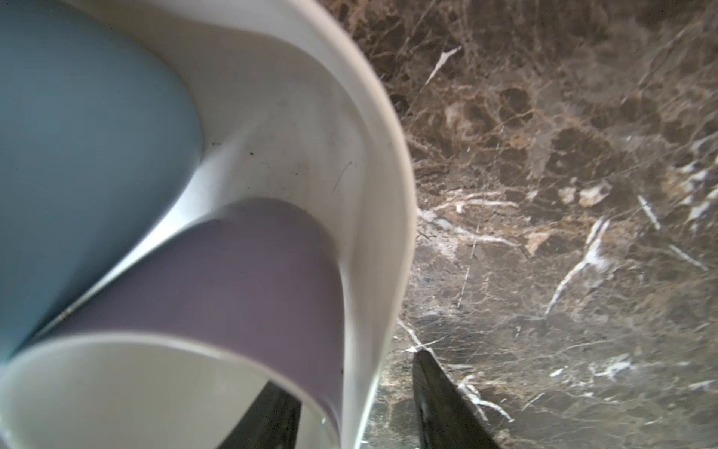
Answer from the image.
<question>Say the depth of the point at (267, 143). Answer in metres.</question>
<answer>Approximately 0.118 m.</answer>
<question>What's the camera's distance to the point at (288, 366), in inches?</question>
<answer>That's 2.4 in.</answer>
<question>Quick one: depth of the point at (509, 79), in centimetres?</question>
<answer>Approximately 11.3 cm.</answer>
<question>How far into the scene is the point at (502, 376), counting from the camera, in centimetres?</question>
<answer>20.4 cm.</answer>
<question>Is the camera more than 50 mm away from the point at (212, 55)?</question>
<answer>Yes.</answer>
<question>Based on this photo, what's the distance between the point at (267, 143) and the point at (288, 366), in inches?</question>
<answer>It comes to 3.6 in.</answer>
